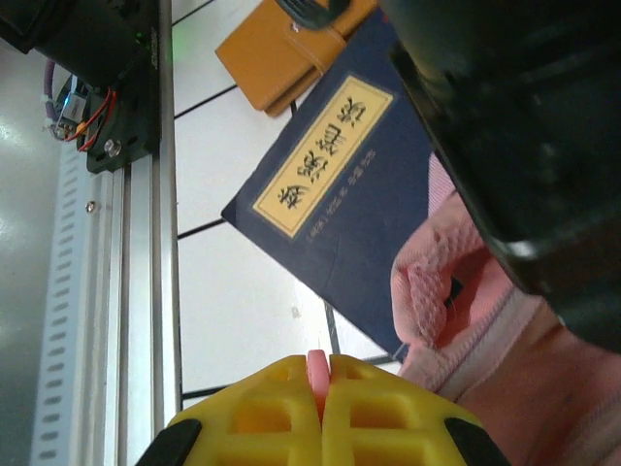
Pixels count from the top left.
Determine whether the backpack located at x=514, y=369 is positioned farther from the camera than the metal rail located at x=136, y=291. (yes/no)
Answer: no
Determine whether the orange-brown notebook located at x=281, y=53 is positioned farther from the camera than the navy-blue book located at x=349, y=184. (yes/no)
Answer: yes
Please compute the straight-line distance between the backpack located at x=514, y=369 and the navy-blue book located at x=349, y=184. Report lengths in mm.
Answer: 112
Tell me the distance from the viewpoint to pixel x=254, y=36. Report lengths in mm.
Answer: 254
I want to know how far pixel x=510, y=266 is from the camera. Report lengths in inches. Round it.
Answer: 2
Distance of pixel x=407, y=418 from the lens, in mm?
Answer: 65
